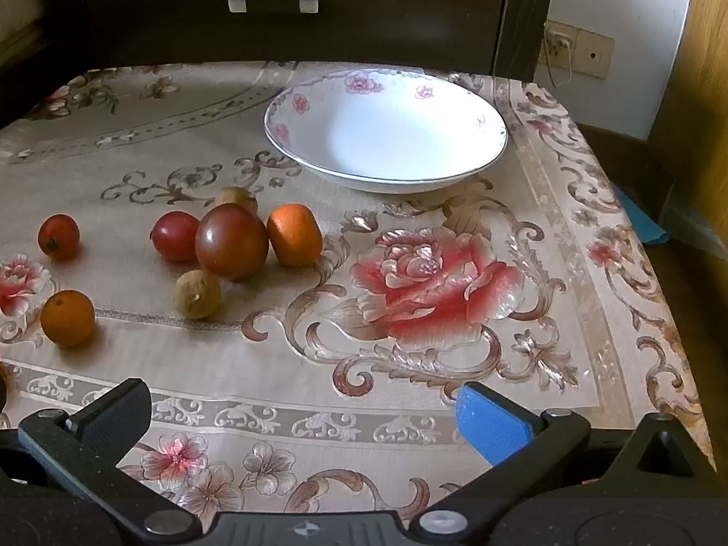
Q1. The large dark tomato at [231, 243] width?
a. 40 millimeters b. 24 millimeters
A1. a

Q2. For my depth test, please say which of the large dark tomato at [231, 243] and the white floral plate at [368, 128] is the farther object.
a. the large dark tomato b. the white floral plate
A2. b

